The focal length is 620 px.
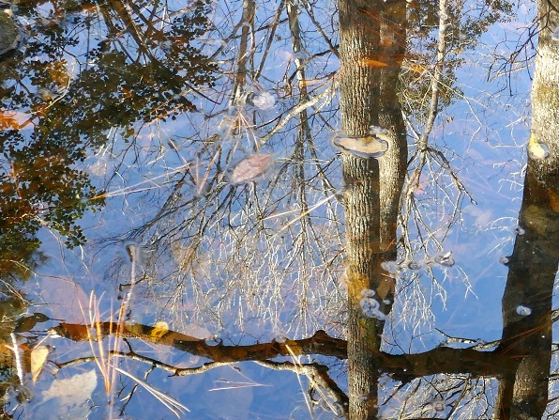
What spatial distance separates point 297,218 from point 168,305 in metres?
0.65

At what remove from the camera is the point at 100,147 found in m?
2.61

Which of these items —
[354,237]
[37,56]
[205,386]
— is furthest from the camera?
[37,56]

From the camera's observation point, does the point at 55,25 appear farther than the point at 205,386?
Yes

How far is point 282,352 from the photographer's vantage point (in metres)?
2.14

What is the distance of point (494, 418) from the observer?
2.07 meters

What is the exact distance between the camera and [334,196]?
8.54 ft

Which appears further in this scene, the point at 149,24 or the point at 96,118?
the point at 149,24

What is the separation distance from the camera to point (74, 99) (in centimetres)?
278

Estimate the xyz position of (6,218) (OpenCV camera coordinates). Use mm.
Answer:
(-1013, 31, 2351)

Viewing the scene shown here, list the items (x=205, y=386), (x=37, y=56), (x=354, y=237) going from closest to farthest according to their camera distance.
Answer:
(x=205, y=386) → (x=354, y=237) → (x=37, y=56)

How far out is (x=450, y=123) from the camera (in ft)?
9.75

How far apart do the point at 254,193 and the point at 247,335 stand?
2.05ft

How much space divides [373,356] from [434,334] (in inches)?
10.1

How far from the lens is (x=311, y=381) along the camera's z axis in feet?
6.89

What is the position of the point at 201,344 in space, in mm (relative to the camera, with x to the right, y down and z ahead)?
(-263, 452, 2105)

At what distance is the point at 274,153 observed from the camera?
2.67m

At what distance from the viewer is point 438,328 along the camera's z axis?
226cm

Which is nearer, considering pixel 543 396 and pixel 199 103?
pixel 543 396

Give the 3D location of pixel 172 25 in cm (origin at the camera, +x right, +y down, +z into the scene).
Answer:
(-55, -95, 323)

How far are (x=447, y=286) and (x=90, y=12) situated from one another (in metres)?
2.28

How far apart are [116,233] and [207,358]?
0.61m

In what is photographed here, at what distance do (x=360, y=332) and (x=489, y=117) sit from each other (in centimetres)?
141
